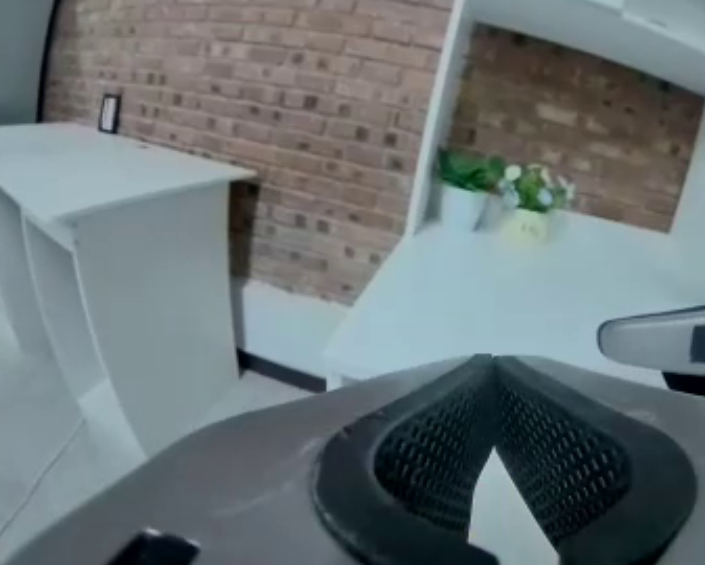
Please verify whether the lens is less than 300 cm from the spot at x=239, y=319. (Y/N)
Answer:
Y
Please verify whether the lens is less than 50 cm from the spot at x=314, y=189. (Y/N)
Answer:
N
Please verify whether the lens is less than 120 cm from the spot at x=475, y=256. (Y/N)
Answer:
Y
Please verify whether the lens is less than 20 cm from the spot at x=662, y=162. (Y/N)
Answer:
N
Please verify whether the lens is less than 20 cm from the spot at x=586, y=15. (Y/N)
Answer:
N
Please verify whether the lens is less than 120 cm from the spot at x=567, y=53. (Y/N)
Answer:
Y
